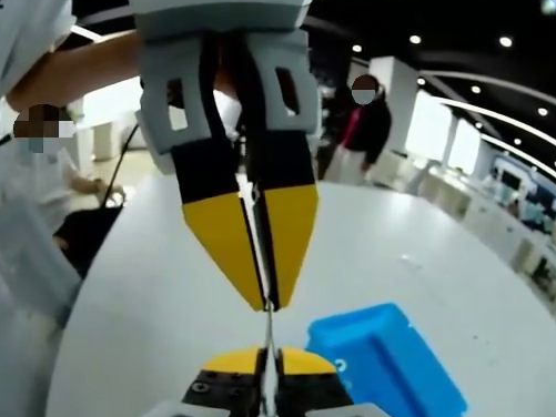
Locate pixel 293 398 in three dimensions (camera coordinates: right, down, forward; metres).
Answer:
(0.006, 0.063, 0.060)

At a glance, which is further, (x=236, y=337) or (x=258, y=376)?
(x=236, y=337)

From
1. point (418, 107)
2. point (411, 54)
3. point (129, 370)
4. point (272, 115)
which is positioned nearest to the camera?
point (272, 115)

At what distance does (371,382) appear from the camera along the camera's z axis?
0.647ft

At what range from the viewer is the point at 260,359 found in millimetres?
87

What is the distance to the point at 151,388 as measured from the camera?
0.150 metres

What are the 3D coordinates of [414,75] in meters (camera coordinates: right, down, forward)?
(2.062, -2.059, 2.710)

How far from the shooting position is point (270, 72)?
0.307 ft

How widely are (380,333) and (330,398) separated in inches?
9.70

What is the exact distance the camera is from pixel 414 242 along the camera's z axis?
1.780ft

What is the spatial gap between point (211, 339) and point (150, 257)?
6.96 inches

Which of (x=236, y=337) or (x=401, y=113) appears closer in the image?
(x=236, y=337)

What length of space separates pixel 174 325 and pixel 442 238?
0.749 m

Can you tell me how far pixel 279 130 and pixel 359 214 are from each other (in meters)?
0.585

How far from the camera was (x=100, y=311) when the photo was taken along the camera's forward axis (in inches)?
8.28

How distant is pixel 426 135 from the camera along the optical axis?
11.069 ft

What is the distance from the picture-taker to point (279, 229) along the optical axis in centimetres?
9.4

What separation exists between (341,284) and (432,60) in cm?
396.7

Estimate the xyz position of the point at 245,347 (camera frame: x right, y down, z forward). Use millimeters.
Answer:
(-35, 153, 225)

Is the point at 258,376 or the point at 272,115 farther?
the point at 272,115

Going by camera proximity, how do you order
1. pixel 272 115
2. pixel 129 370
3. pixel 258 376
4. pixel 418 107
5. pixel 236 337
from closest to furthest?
pixel 258 376 < pixel 272 115 < pixel 129 370 < pixel 236 337 < pixel 418 107

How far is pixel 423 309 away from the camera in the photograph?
31.8 cm

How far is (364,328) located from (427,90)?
167.93 inches
